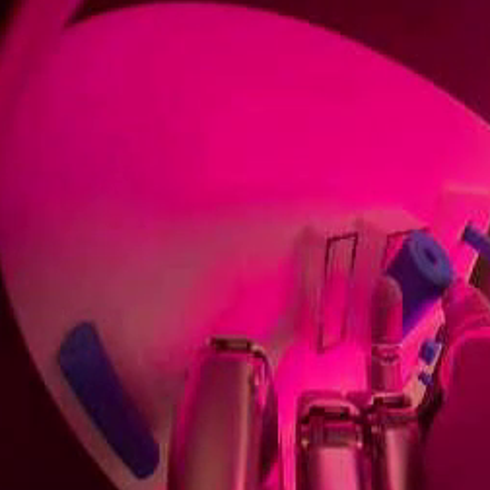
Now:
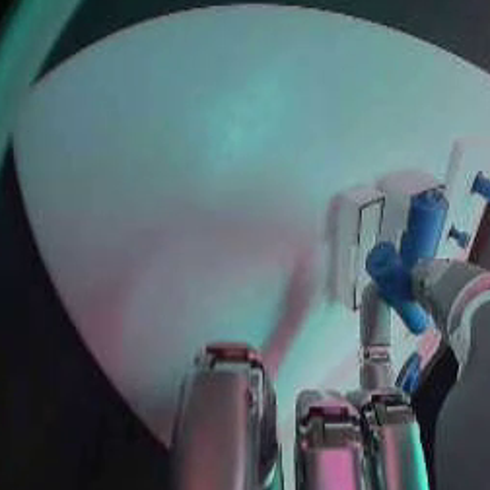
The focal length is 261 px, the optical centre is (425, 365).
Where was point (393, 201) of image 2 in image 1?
[368, 239]
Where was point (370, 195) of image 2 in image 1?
[342, 229]
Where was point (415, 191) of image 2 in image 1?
[393, 231]
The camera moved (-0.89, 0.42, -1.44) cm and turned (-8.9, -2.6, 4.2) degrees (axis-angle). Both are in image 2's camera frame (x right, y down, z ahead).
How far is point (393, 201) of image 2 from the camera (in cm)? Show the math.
Same point in image 1: (368, 239)
Lens distortion: too large to triangulate
Estimated depth ≈ 12.4 cm
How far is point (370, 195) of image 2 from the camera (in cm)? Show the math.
Same point in image 1: (342, 229)
Lens distortion: too large to triangulate
Estimated depth ≈ 11.5 cm
